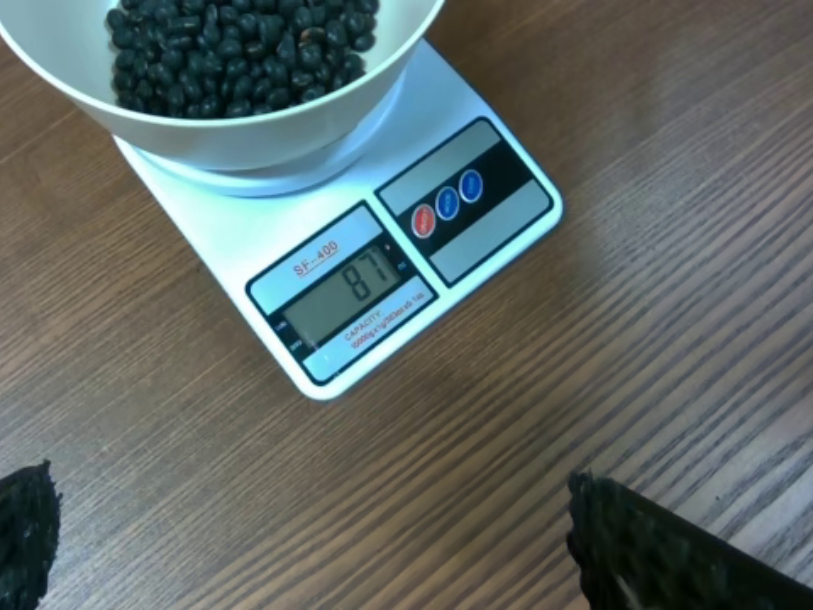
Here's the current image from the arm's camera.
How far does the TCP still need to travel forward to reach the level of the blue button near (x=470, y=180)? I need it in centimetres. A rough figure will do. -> About 18 centimetres, forward only.
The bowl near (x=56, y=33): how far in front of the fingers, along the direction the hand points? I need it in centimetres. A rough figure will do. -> 17 centimetres from the fingertips.
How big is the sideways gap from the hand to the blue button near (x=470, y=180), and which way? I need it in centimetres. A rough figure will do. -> Estimate: 7 centimetres right.
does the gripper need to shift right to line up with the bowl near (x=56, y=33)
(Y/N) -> N
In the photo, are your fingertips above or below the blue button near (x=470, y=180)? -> In the photo, the fingertips are below the blue button near (x=470, y=180).
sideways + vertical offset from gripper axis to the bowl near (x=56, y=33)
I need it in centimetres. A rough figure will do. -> It's 11 centimetres left and 7 centimetres up.
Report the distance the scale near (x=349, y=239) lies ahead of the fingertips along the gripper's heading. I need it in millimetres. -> About 163 millimetres.
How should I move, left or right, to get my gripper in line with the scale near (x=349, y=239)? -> I'm going with right.
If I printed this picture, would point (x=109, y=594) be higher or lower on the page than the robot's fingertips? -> In the picture, point (x=109, y=594) appears lower than the robot's fingertips.
